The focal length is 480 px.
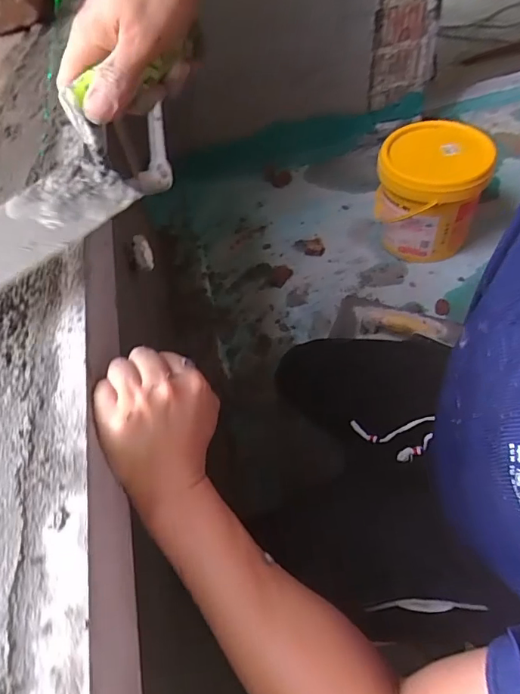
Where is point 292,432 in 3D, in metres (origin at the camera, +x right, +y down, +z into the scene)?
(0.062, 0.163, 0.905)

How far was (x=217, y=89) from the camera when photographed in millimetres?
1256

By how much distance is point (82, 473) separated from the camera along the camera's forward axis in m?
0.288

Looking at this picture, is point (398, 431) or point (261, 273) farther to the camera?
point (261, 273)

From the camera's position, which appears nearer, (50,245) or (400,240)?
(50,245)

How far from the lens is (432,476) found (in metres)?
0.633

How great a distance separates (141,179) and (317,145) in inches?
35.23

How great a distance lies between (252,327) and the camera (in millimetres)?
1139

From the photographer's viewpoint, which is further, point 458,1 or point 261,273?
point 458,1

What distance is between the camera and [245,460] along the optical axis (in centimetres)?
88.5

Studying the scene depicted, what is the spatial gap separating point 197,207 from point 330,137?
1.567ft

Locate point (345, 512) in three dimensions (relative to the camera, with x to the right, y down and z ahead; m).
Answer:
(0.114, 0.221, 0.639)

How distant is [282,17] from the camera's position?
45.00 inches

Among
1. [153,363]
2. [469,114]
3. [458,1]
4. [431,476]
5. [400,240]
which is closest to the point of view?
[153,363]

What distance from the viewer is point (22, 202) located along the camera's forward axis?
38.8 centimetres

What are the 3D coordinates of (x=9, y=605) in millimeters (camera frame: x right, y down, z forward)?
(-130, 134, 248)

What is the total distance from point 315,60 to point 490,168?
581 millimetres

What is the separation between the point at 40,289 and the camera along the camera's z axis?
15.31 inches

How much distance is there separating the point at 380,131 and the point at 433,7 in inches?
13.39

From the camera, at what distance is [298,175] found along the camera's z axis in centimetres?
148.4

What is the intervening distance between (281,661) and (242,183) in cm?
134.1

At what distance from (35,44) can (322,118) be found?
3.064 feet

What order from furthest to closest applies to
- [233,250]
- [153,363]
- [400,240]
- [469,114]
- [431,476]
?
[469,114] > [233,250] > [400,240] > [431,476] > [153,363]
